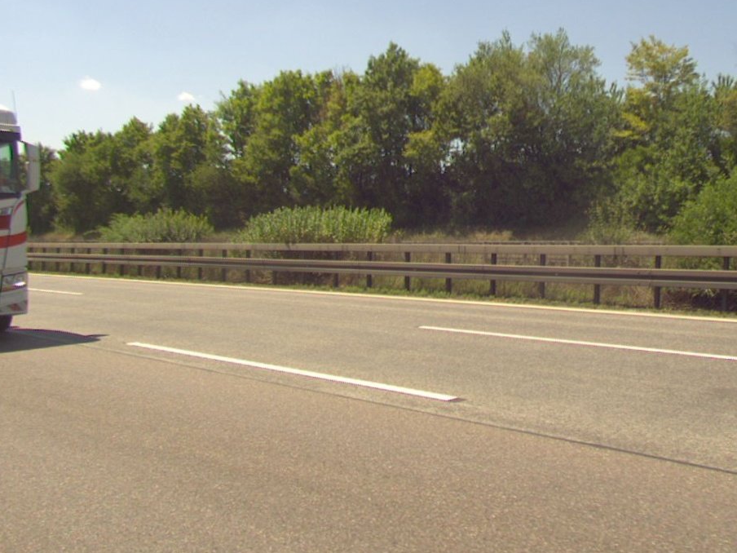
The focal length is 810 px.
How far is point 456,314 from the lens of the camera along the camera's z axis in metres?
14.6

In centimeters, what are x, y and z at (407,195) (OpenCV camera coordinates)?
(256, -508, 5253)

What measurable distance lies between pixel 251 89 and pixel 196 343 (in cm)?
6449

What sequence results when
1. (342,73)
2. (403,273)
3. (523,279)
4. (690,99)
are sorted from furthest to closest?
(342,73) > (690,99) > (403,273) > (523,279)

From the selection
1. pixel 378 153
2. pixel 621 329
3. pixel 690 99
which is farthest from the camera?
pixel 378 153

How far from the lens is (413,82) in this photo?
55.5 m

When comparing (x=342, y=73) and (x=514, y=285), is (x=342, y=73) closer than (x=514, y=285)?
No

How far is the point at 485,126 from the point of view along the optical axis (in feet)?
156

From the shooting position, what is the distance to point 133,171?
80.8 meters

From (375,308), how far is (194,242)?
52.1 ft

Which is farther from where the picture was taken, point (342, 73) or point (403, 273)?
point (342, 73)

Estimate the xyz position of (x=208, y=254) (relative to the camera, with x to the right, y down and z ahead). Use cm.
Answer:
(-504, -73, 2698)

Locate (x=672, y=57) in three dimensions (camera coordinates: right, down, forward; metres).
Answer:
(16.73, -11.68, 42.50)

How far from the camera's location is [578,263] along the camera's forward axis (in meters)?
16.2

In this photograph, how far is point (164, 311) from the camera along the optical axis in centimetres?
1656

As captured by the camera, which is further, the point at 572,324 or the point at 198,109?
the point at 198,109

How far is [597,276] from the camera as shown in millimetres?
14938

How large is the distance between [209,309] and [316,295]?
3657mm

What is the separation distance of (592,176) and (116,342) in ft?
119

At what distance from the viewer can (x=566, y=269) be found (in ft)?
50.7

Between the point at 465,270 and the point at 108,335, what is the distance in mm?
7650

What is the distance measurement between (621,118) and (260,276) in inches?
987

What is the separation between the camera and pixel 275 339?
38.4ft
